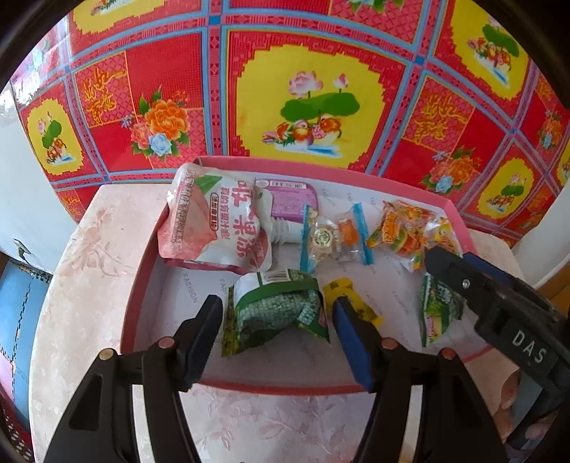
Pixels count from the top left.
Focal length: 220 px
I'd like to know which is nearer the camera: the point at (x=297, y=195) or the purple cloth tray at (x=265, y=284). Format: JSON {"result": null}
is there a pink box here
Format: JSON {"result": true}
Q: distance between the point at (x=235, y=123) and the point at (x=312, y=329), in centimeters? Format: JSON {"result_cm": 15.9}
